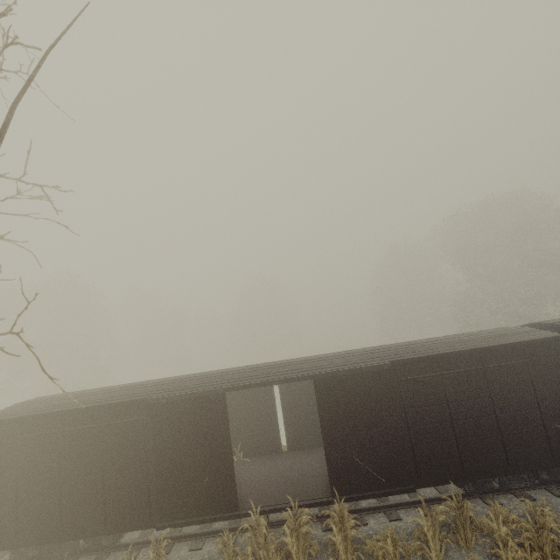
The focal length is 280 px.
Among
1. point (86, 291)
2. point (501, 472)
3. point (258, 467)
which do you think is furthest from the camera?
point (86, 291)

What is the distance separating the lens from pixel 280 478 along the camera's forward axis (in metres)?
9.64

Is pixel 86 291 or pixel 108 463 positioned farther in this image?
pixel 86 291

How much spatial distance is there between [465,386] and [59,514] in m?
12.7

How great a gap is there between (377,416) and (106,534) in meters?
8.72

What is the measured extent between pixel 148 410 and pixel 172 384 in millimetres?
1083

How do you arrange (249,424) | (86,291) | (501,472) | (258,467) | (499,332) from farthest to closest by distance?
(86,291) → (249,424) → (258,467) → (499,332) → (501,472)

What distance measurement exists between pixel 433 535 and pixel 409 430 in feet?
8.01

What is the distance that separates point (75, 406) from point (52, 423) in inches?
30.1

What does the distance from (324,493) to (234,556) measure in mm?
2996

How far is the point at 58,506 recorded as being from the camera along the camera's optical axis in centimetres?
836

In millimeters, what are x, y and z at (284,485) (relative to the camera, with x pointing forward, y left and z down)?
(9180, -158, 6727)

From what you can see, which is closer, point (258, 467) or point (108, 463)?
point (108, 463)

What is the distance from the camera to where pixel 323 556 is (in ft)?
26.0

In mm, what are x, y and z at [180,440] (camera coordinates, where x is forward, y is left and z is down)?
(8531, 3026, 4892)

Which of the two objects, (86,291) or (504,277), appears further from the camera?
(86,291)

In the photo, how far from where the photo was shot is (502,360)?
8.68 meters

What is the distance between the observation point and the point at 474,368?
8.62 metres

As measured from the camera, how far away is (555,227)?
2864cm

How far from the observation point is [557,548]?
7168 mm

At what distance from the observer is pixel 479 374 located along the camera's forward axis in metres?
8.63
